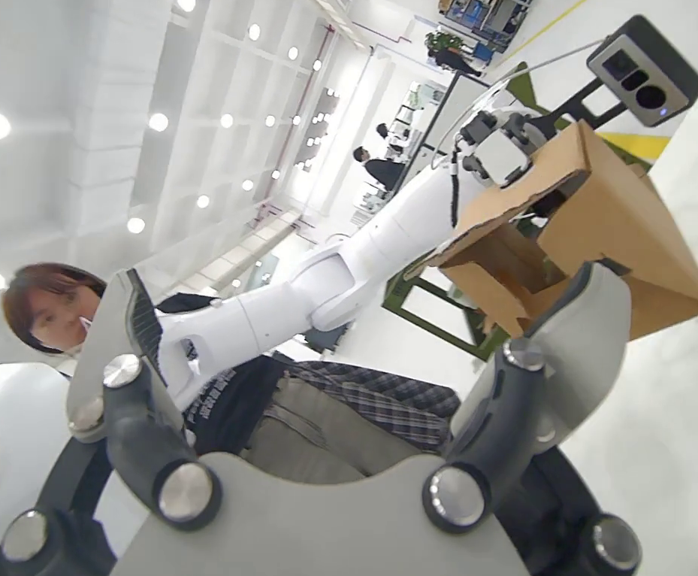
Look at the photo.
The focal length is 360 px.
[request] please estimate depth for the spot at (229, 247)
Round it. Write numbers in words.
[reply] Six hundred seventy-two centimetres
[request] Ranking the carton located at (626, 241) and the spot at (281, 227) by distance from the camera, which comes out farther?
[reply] The spot at (281, 227)
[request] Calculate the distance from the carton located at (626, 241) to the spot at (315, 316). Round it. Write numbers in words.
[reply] Forty-four centimetres
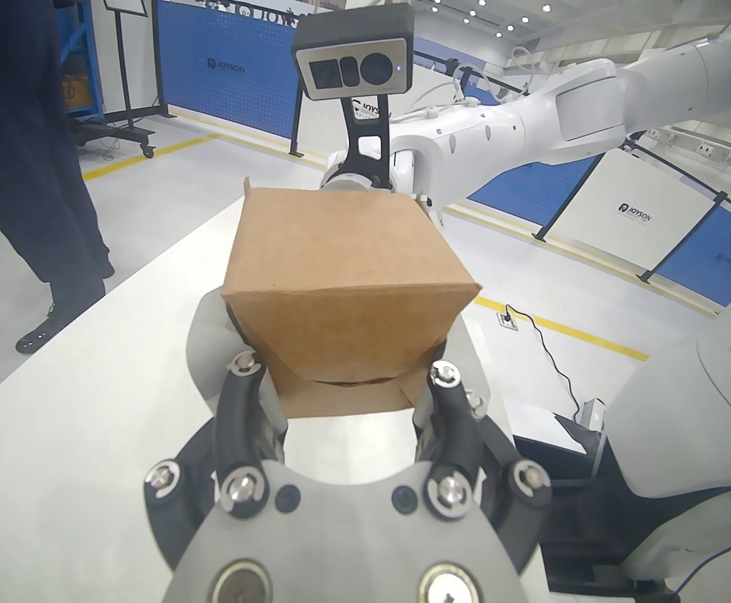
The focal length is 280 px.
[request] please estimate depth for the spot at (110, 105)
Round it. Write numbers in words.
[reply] Two hundred twenty centimetres
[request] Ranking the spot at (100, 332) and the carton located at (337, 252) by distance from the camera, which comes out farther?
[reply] The spot at (100, 332)
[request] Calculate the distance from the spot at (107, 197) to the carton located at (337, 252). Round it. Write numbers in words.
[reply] Two hundred eighteen centimetres
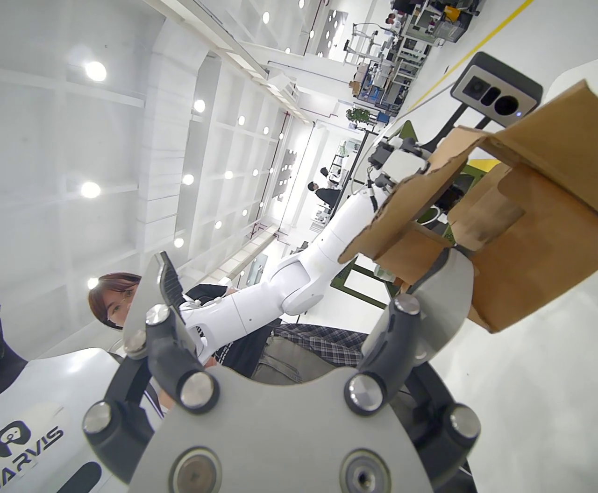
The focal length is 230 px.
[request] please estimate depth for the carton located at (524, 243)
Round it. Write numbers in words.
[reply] Nine centimetres
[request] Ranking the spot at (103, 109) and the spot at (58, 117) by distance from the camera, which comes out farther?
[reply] The spot at (103, 109)
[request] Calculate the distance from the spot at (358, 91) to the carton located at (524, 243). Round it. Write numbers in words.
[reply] Five hundred fifty-nine centimetres
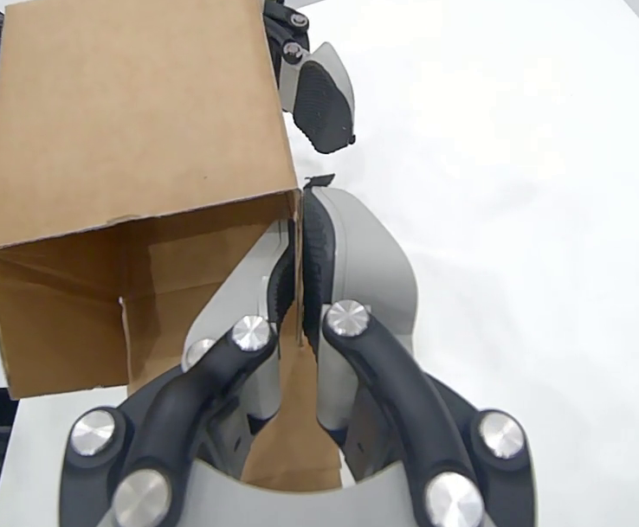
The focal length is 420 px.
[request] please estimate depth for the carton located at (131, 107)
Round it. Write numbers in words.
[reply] Eleven centimetres
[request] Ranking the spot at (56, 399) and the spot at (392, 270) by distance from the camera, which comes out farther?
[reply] The spot at (56, 399)
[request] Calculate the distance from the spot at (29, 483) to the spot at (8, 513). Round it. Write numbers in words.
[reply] Three centimetres
